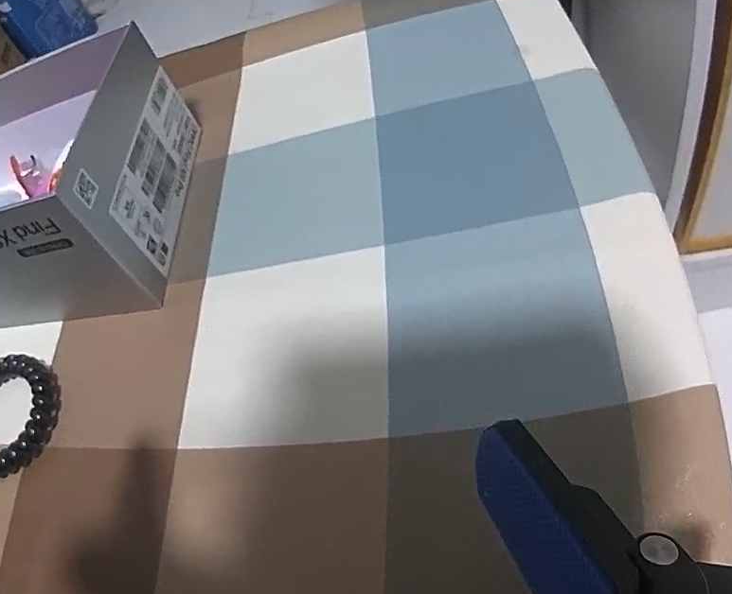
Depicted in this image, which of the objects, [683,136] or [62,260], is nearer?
[62,260]

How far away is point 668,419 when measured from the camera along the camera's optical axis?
0.13m

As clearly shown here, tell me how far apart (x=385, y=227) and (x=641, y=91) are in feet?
1.15

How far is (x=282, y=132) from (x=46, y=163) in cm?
12.8

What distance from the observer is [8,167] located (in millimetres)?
257

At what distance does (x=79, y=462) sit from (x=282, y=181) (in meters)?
0.12

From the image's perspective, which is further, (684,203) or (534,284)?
(684,203)

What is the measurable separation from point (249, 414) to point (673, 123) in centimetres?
35.8

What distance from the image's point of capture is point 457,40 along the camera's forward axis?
22.9cm

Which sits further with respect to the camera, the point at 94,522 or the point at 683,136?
the point at 683,136

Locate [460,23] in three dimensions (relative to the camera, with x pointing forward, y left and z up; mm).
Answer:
(236, -46, 118)

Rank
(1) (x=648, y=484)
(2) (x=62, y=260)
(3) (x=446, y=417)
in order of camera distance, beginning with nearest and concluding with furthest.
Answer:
(1) (x=648, y=484), (3) (x=446, y=417), (2) (x=62, y=260)

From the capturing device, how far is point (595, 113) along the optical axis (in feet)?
0.62

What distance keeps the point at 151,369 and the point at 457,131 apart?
0.443 ft

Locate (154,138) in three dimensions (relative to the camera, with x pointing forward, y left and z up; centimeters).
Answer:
(20.4, 7.9, 6.0)

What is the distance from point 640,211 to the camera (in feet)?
0.54

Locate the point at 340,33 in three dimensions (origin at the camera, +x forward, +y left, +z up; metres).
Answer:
(0.256, 0.008, 0.123)

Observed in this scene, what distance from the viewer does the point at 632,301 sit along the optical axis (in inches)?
5.96

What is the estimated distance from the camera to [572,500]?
8.5 cm

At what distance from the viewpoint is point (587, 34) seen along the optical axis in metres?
0.53

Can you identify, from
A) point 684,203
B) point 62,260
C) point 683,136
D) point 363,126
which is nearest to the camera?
point 62,260

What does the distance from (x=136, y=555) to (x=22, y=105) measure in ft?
0.67

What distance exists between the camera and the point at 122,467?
16.5 cm
